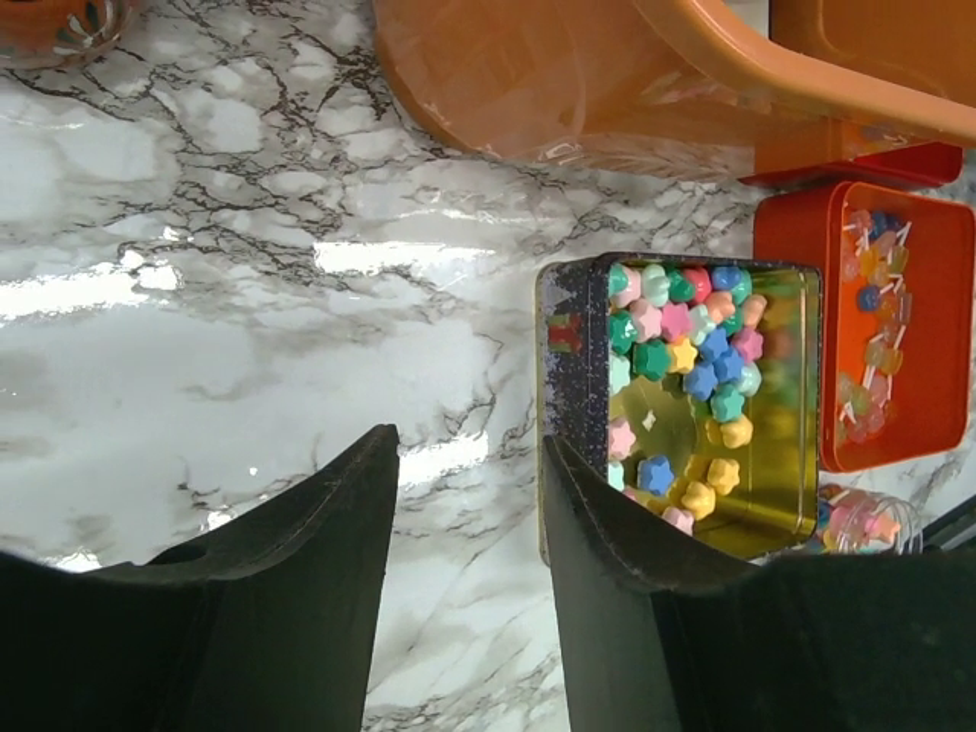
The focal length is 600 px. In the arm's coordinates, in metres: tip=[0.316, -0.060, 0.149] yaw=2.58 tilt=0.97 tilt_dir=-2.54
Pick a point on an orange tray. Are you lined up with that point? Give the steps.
Orange tray: pixel (851, 366)
Where the gripper would land if it went straight down: (327, 411)
Gap right in the image ≈ 0.414 m
Gap up in the image ≈ 0.017 m
Image right, in the arm's axes = (cos(yaw), sin(yaw)) = (cos(2.58), sin(2.58)) = (-0.846, 0.533)
Image up, in the arm's axes = (-sin(yaw), cos(yaw)) = (-0.533, -0.846)
Move = gap right × image right + gap up × image up = 0.414 × (-0.846, 0.533) + 0.017 × (-0.533, -0.846) = (-0.359, 0.206) m
New position = tip + move = (0.316, -0.060) + (-0.359, 0.206) = (-0.043, 0.146) m
Distance to move = √((-0.359)² + 0.206²) = 0.414 m
Lined up (within 0.02 m)? 0.414 ≥ 0.02, so no
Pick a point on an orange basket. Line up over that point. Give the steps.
Orange basket: pixel (610, 78)
Where the gripper would land if it went straight down: (327, 411)
Gap right in the image ≈ 0.050 m
Gap up in the image ≈ 0.105 m
Image right, in the arm's axes = (cos(yaw), sin(yaw)) = (cos(2.58), sin(2.58)) = (-0.846, 0.533)
Image up, in the arm's axes = (-sin(yaw), cos(yaw)) = (-0.533, -0.846)
Move = gap right × image right + gap up × image up = 0.050 × (-0.846, 0.533) + 0.105 × (-0.533, -0.846) = (-0.098, -0.062) m
New position = tip + move = (0.316, -0.060) + (-0.098, -0.062) = (0.218, -0.122) m
Distance to move = √((-0.098)² + (-0.062)²) = 0.116 m
Lined up before moving (within 0.02 m)? 0.116 ≥ 0.02, so no
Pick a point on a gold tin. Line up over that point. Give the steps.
Gold tin: pixel (578, 351)
Where the gripper would land if it went straight down: (327, 411)
Gap right in the image ≈ 0.112 m
Gap up in the image ≈ 0.027 m
Image right, in the arm's axes = (cos(yaw), sin(yaw)) = (cos(2.58), sin(2.58)) = (-0.846, 0.533)
Image up, in the arm's axes = (-sin(yaw), cos(yaw)) = (-0.533, -0.846)
Move = gap right × image right + gap up × image up = 0.112 × (-0.846, 0.533) + 0.027 × (-0.533, -0.846) = (-0.109, 0.037) m
New position = tip + move = (0.316, -0.060) + (-0.109, 0.037) = (0.207, -0.023) m
Distance to move = √((-0.109)² + 0.037²) = 0.115 m
Lined up before moving (within 0.02 m)? 0.115 ≥ 0.02, so no
